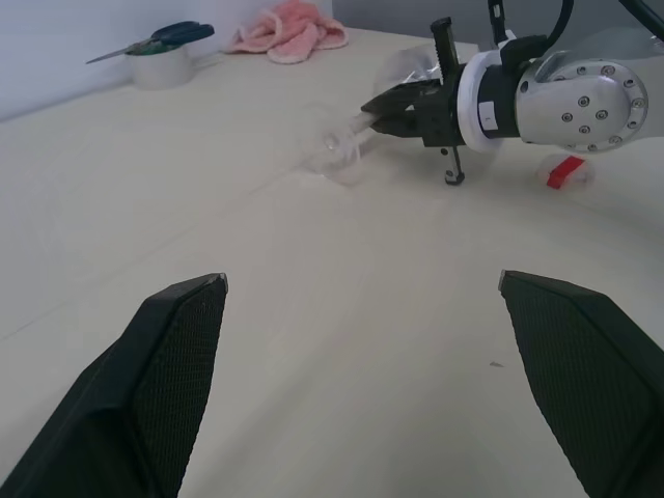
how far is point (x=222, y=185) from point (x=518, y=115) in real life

23.9 centimeters

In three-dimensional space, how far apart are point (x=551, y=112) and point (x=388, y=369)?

18.3 centimeters

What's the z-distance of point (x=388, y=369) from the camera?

20.9 centimeters

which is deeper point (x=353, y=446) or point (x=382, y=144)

point (x=382, y=144)

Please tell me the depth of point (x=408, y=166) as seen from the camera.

36.4 centimeters

